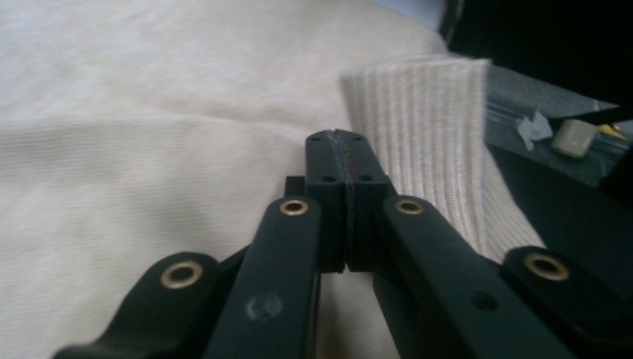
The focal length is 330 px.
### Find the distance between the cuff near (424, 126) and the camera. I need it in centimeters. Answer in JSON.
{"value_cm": 13.3}

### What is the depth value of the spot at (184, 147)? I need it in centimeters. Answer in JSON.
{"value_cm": 13.4}

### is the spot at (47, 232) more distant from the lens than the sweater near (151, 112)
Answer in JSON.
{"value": false}

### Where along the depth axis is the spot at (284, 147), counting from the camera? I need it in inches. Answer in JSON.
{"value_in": 5.5}

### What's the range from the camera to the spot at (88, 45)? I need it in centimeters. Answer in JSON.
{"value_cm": 15.8}

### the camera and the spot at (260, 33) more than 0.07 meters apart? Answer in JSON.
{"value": true}

